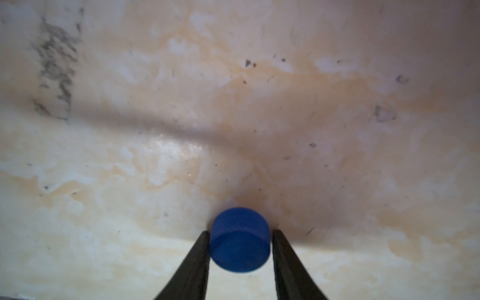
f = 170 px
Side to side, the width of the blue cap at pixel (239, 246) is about 3 centimetres.
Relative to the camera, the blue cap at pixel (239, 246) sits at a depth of 8 centimetres.
